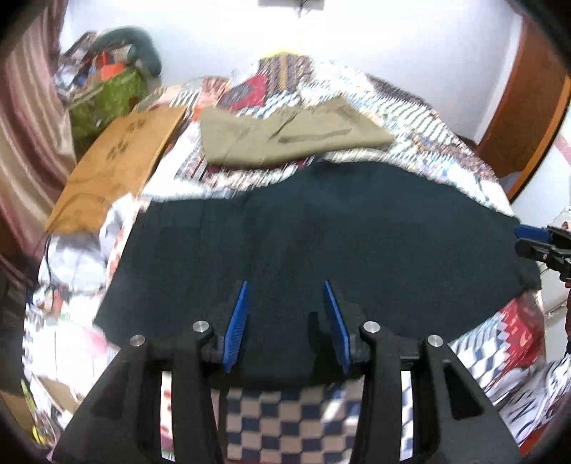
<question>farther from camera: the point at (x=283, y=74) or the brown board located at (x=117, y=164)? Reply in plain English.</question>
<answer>Of the point at (x=283, y=74) and the brown board located at (x=117, y=164), the more distant from the viewpoint is the point at (x=283, y=74).</answer>
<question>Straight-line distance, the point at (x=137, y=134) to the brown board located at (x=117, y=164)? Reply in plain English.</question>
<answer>The actual distance between the point at (x=137, y=134) and the brown board located at (x=117, y=164) is close to 0.139 metres.</answer>
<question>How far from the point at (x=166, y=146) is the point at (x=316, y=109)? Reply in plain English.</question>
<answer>The 3D distance between the point at (x=316, y=109) and the point at (x=166, y=146) comes to 0.393 metres.</answer>
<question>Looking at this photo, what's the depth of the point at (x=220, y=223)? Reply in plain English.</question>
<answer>The z-distance from the camera to the point at (x=220, y=223) is 0.221 metres.</answer>
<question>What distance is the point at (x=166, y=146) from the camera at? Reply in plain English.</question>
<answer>The point at (x=166, y=146) is at a depth of 0.493 metres.</answer>
